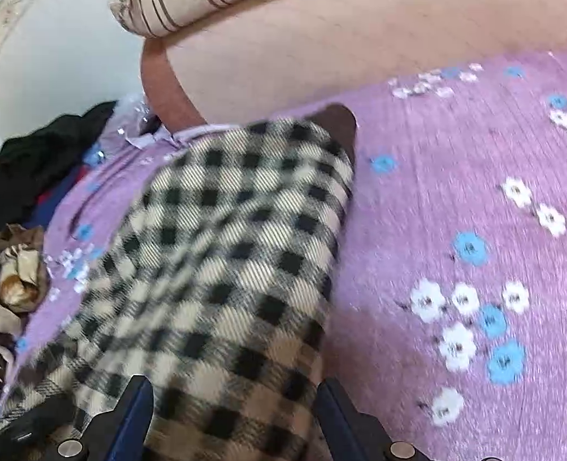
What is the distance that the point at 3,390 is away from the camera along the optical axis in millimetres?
323

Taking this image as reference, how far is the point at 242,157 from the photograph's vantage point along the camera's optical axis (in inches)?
8.92

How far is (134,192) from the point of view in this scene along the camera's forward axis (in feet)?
1.558

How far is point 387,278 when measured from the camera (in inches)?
8.50

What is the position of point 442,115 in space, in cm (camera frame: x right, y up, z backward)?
(16.0, 12.1, -29.8)

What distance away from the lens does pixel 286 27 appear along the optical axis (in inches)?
15.45

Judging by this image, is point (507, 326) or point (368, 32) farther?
point (368, 32)

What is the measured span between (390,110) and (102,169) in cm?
45.8

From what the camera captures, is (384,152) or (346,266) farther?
(384,152)

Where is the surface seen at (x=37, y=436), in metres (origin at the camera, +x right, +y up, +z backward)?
(-0.134, -0.108, -0.120)

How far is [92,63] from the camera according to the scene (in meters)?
0.699

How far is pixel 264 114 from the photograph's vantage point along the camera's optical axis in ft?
1.573

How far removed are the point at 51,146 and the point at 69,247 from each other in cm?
33.4

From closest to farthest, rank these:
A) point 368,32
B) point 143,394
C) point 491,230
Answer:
point 143,394, point 491,230, point 368,32

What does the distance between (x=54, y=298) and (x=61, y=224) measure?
0.484 ft

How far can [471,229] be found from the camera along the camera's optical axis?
0.211 metres

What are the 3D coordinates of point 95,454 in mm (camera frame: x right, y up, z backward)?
(-43, -52, -56)

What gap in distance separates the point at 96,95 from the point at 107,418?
3.104 ft

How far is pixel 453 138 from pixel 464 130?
0.015m

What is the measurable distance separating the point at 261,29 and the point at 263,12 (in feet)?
0.084

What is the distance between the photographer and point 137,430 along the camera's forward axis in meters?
0.080

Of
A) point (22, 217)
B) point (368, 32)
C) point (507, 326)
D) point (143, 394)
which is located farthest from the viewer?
point (22, 217)
